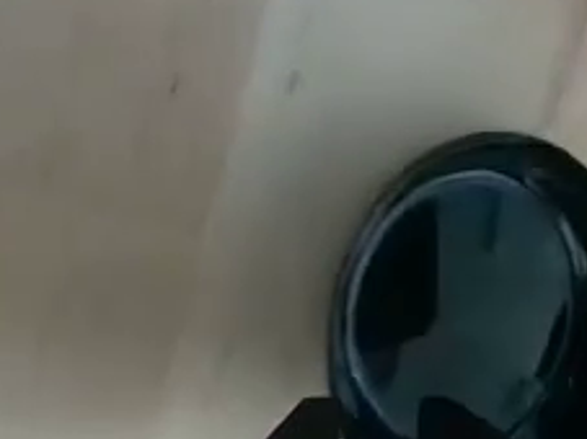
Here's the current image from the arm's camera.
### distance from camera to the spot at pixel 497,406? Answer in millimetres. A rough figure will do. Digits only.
121

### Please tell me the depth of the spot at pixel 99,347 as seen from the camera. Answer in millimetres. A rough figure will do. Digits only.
108

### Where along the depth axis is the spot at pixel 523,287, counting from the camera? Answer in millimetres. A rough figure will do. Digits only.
120

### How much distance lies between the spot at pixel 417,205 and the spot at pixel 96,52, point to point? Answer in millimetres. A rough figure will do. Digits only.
46

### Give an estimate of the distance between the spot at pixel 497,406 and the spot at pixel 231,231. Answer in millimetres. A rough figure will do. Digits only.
47

